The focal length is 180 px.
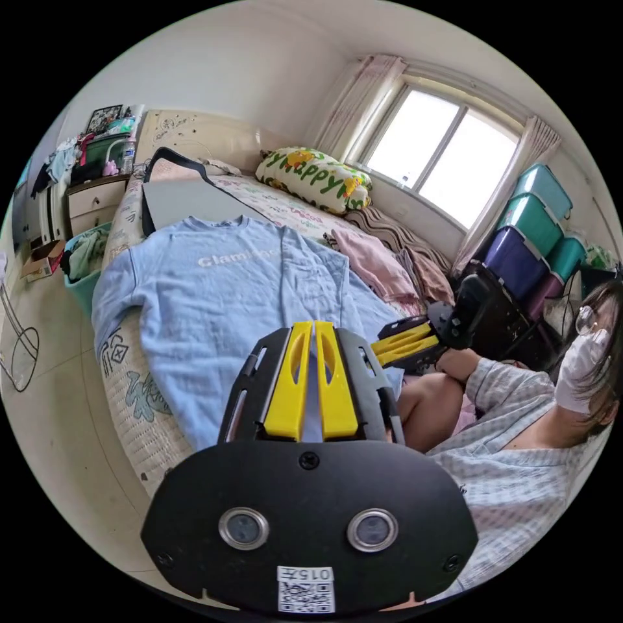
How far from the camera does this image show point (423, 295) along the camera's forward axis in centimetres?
76.9

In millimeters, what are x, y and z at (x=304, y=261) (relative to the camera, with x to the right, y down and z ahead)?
(-25, -160, 504)

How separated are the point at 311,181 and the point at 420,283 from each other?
48.37 inches

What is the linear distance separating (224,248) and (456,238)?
6.013 feet

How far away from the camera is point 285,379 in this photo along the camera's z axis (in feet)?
0.26

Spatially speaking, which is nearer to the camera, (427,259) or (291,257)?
(291,257)

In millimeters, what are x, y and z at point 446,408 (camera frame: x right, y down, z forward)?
(335, 230, 356)

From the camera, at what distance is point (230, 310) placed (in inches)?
11.21

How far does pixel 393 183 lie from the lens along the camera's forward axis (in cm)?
142.7

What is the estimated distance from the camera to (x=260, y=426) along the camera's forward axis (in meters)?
0.06

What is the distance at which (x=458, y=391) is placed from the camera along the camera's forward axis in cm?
36.5

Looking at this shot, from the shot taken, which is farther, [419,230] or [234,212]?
[419,230]

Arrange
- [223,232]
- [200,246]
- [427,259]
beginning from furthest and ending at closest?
[427,259], [223,232], [200,246]

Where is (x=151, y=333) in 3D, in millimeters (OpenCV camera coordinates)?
(-233, 22, 200)

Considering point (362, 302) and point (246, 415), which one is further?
point (362, 302)

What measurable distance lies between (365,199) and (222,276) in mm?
1543

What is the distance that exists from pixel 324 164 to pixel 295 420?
180.3 centimetres

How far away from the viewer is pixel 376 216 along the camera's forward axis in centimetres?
141.8

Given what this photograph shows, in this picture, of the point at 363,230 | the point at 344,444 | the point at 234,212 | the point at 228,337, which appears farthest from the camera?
the point at 363,230

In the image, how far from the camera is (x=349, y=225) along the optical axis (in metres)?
1.37

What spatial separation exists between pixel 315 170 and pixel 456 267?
4.684 ft

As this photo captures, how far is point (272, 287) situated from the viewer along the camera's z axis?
37.8cm
